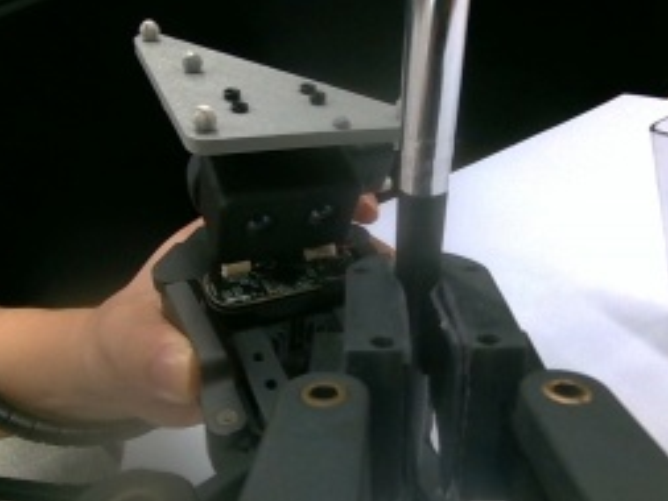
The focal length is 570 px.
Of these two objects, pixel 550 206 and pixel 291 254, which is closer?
pixel 291 254

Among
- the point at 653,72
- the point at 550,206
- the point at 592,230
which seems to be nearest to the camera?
the point at 592,230

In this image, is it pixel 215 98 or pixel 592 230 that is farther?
pixel 592 230

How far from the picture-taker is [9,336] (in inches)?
9.39

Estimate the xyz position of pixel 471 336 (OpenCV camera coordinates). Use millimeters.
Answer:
(20, 12, 81)

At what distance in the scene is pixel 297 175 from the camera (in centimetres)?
15.2

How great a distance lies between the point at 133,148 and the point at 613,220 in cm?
68.6

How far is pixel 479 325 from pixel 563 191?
0.375 m

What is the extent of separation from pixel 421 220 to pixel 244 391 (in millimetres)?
79

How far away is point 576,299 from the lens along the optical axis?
0.311 meters

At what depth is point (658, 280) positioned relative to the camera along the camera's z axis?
29.9 centimetres

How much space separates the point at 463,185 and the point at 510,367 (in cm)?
43.5

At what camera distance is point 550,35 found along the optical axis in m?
0.864

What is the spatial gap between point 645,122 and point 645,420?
33.0 cm

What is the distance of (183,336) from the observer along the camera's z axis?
158mm

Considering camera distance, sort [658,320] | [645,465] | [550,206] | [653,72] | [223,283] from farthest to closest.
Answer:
1. [653,72]
2. [550,206]
3. [658,320]
4. [223,283]
5. [645,465]

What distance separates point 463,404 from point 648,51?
102.6 centimetres

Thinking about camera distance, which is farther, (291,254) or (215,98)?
(291,254)

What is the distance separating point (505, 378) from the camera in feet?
0.258

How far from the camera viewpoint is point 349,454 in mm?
60

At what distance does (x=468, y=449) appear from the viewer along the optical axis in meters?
0.082

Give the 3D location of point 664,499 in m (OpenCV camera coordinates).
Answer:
(0.031, 0.023, 0.051)

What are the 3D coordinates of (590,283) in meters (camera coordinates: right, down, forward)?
(0.146, 0.019, 0.319)
